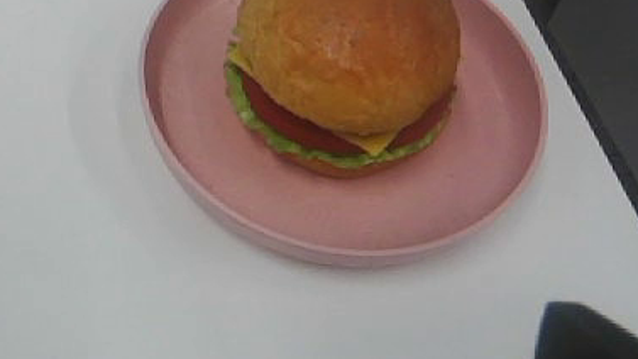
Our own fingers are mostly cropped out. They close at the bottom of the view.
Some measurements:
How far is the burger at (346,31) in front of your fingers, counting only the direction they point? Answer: about 246 millimeters
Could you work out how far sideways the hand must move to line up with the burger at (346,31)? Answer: right: 57 millimeters
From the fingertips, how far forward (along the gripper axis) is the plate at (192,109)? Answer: about 305 millimeters
